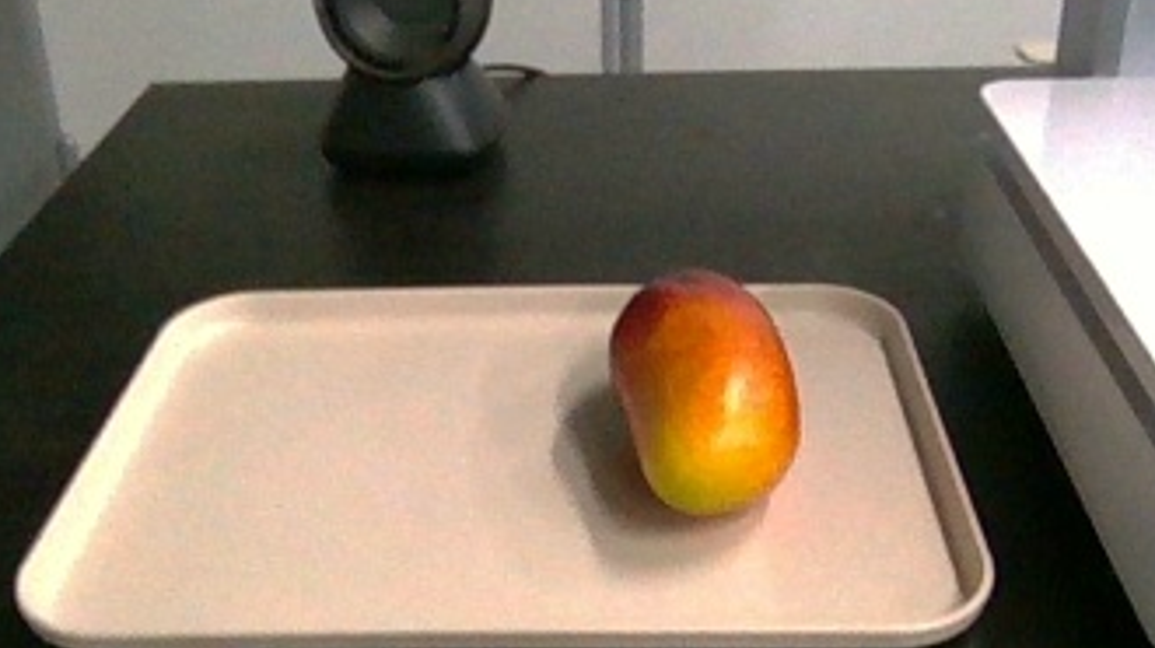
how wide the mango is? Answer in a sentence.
A gripper closing on the mango needs an opening of about 0.059 m.
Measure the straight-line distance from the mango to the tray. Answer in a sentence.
In the real scene, the mango and the tray are separated by 0.138 m, point to point.
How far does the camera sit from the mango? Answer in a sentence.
The range from the camera to the mango is 0.454 m.
